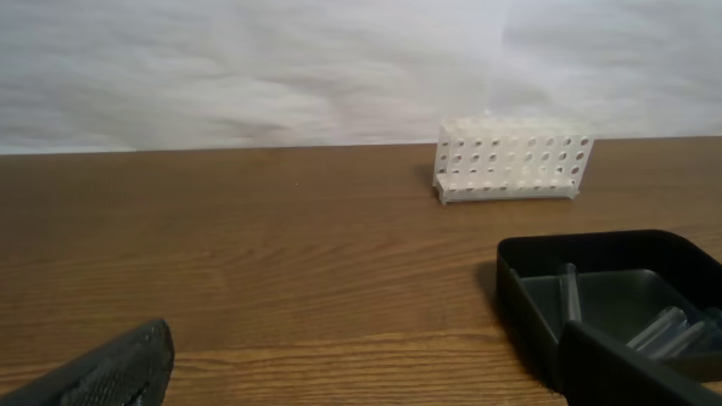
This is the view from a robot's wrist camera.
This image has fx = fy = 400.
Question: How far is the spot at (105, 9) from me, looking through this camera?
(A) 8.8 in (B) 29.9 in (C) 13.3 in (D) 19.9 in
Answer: (D)

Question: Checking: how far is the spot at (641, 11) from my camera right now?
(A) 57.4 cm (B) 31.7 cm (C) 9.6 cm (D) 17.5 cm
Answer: (A)

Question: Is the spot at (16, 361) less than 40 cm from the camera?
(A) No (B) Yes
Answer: (B)

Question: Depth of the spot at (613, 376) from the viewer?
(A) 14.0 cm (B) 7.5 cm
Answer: (B)

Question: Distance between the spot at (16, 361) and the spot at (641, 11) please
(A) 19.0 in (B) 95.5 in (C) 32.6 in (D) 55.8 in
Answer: (C)

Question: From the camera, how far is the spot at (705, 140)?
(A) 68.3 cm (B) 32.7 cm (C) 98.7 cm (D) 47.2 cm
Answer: (A)

